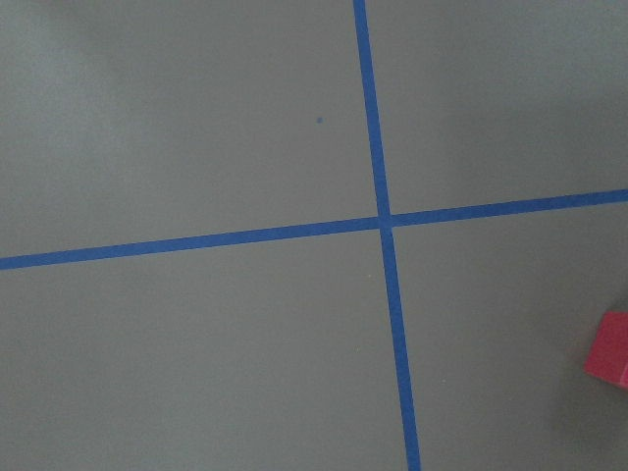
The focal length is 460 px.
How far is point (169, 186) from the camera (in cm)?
38.4
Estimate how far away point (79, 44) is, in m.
0.399
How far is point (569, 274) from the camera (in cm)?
35.9
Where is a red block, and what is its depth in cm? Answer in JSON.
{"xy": [610, 350], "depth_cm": 33.3}
